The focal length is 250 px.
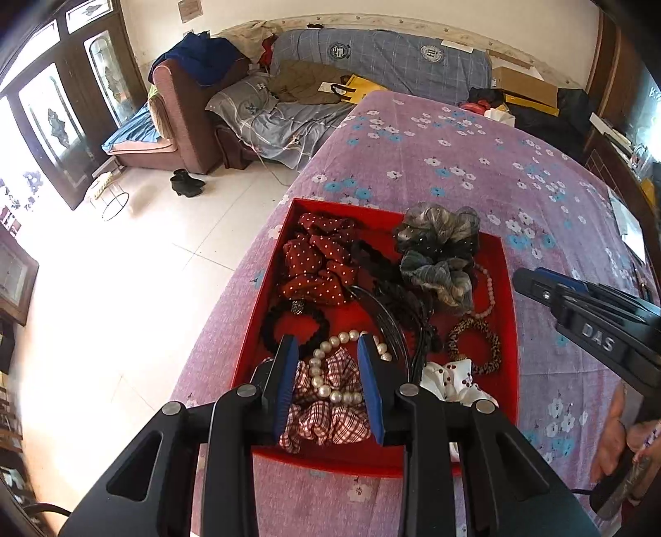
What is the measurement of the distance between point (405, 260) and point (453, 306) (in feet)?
0.194

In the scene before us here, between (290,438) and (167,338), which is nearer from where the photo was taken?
(290,438)

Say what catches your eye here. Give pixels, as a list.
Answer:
- blue checked sofa cover [384, 54]

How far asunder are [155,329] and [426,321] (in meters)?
1.307

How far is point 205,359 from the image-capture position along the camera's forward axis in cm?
21.1

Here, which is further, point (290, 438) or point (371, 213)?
point (371, 213)

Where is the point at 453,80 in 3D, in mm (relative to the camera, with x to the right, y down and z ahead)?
(718, -1127, 1005)

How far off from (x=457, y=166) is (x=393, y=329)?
320mm

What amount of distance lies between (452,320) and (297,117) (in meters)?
1.311

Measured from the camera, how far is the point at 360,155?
358mm

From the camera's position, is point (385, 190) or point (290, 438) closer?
point (290, 438)

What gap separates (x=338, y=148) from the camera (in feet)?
1.202

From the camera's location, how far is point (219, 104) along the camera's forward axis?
45.97 inches

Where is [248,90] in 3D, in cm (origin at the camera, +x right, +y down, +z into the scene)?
(-50.6, -116.5, 122.2)

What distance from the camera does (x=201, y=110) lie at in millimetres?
1200

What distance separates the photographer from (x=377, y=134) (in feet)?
1.293

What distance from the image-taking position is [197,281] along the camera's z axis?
1.177 meters

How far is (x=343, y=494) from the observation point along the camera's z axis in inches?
5.92
